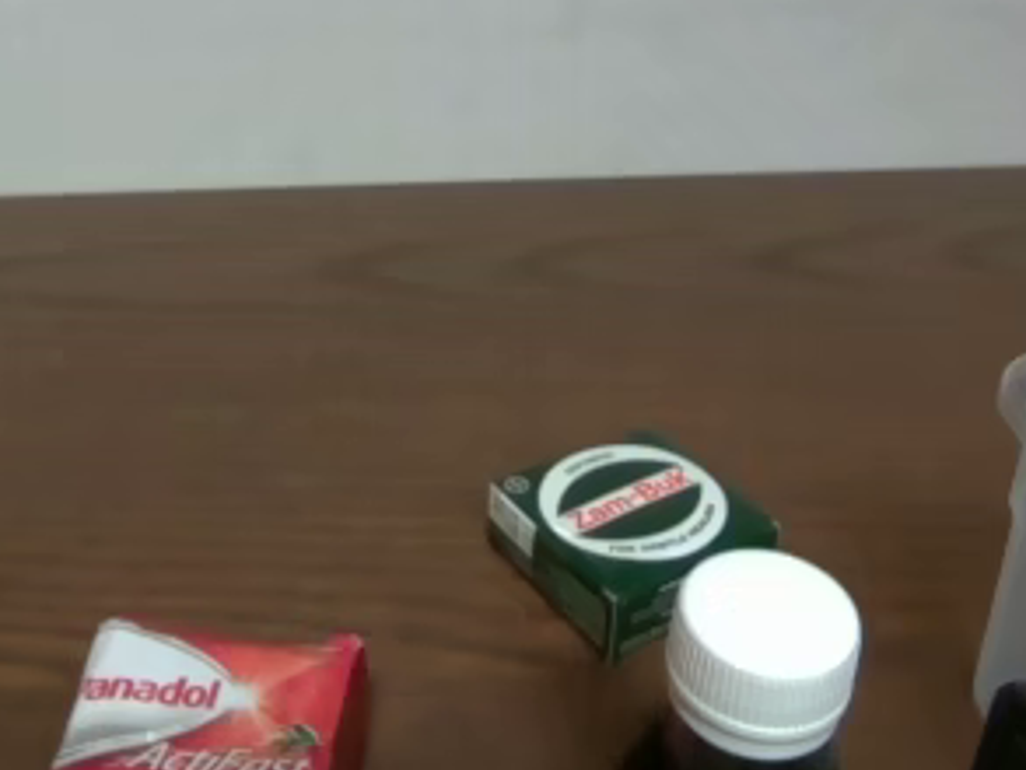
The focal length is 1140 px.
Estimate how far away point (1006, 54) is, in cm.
57.7
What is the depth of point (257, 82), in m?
0.605
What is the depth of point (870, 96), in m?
0.592
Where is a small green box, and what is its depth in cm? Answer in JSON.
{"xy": [614, 516], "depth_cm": 34.0}
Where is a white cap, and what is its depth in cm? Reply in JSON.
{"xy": [761, 656], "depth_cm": 17.9}
